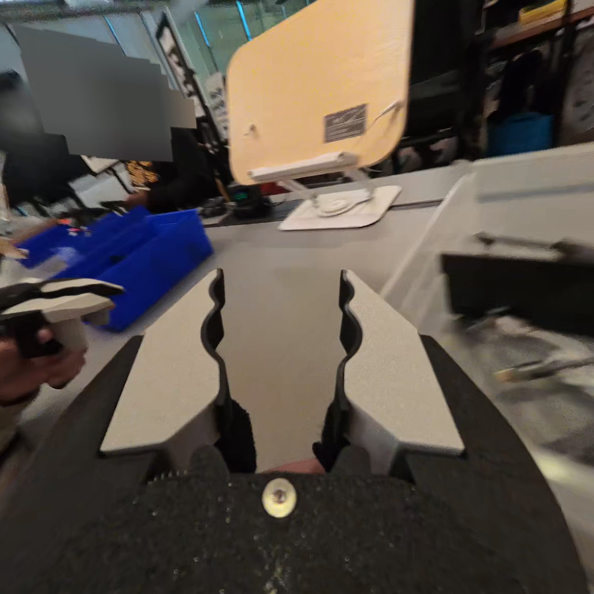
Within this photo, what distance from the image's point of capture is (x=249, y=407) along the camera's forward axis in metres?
0.290

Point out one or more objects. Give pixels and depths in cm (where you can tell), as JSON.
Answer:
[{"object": "cable", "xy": [541, 369]}, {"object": "clear bin", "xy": [424, 240]}, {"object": "blue bin", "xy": [157, 255], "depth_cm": 54.0}, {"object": "table", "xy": [276, 251], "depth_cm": 55.9}, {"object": "black block", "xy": [534, 292], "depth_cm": 23.5}]

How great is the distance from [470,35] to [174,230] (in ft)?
5.304

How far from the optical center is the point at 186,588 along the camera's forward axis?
0.128 feet

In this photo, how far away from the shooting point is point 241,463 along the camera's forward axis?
242 millimetres

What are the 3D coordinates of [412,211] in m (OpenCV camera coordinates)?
(0.196, -0.147, 0.505)

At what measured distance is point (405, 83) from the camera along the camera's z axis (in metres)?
0.379

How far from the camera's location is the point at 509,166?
1.006ft

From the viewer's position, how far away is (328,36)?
16.77 inches

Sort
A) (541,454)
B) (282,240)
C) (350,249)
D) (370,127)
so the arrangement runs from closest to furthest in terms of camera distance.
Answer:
(541,454) → (370,127) → (350,249) → (282,240)

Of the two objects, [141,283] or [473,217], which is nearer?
[473,217]

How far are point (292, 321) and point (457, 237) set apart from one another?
20.8 cm

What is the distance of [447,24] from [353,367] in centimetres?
179.4

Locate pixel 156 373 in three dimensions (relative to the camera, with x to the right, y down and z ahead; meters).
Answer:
(-0.039, 0.021, 0.076)

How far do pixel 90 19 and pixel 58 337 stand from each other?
659.1 centimetres

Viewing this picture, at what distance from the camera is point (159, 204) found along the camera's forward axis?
4.475ft

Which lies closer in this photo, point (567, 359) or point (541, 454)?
point (541, 454)

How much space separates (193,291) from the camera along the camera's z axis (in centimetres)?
11.1
